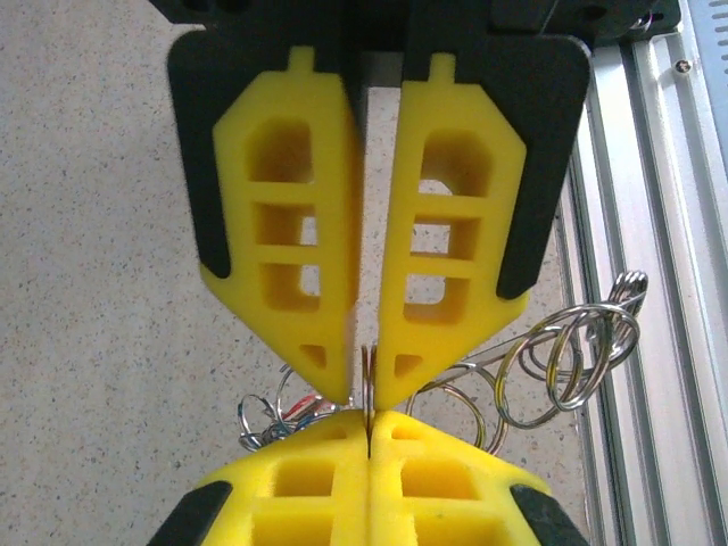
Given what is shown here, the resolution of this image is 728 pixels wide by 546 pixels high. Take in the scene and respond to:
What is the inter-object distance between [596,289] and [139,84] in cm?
42.8

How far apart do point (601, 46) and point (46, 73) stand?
0.509 meters

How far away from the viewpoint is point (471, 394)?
0.970 ft

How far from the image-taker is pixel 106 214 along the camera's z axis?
387 mm

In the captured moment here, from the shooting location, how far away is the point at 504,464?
0.068 metres

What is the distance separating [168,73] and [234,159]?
0.59 inches

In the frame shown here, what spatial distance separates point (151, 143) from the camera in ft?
1.291

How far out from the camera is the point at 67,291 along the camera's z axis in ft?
1.239

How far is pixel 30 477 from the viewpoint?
347mm

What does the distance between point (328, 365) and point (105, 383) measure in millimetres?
344

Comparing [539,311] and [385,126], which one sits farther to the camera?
[385,126]

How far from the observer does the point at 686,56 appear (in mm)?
314

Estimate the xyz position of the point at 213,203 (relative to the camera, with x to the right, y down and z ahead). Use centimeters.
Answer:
(-2.4, -1.1, 7.1)

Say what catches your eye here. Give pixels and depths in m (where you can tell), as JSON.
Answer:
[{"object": "aluminium rail", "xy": [648, 228], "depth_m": 0.297}, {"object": "thin keyring", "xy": [367, 367]}]

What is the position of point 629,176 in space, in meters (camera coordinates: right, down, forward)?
(0.185, -0.067, 0.306)

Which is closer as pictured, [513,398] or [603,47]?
[513,398]

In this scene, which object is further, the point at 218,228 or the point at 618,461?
the point at 618,461

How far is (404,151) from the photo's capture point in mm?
66
